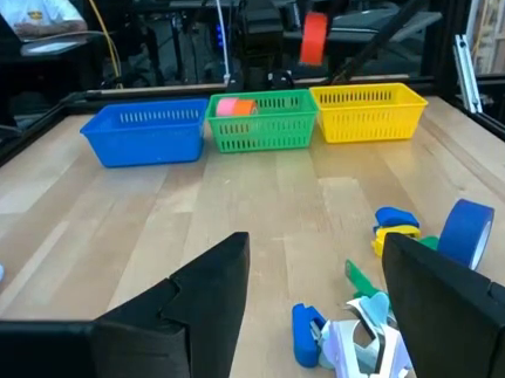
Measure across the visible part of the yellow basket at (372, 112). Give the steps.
Actual span ≈ 14.2 cm
Edges: (319, 115), (422, 110)
Span in the image = √((422 − 319)² + (115 − 110)²) = 103 px
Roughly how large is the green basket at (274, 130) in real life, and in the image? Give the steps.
Actual span ≈ 13.8 cm
Edges: (210, 124), (315, 117)
Span in the image = √((315 − 210)² + (124 − 117)²) = 105 px
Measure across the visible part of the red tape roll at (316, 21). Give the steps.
Actual span ≈ 6.1 cm
Edges: (310, 65), (317, 13)
Span in the image = √((317 − 310)² + (65 − 13)²) = 52 px
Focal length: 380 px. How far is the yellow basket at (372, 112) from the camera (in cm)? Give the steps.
Depth = focal length × actual span / span in the image = 380 × 14.2 / 103 = 52.4 cm
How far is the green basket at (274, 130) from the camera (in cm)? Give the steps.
Depth = focal length × actual span / span in the image = 380 × 13.8 / 105 = 49.9 cm
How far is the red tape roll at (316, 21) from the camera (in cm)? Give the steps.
Depth = focal length × actual span / span in the image = 380 × 6.1 / 52 = 44.6 cm
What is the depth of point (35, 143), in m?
0.598
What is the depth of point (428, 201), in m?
0.403
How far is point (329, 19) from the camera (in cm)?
45.5
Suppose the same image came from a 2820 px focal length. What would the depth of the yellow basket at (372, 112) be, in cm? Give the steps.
Depth = focal length × actual span / span in the image = 2820 × 14.2 / 103 = 388.8 cm
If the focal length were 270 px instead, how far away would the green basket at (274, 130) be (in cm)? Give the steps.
Depth = focal length × actual span / span in the image = 270 × 13.8 / 105 = 35.5 cm
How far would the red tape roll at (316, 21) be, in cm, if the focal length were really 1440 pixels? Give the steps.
Depth = focal length × actual span / span in the image = 1440 × 6.1 / 52 = 168.9 cm
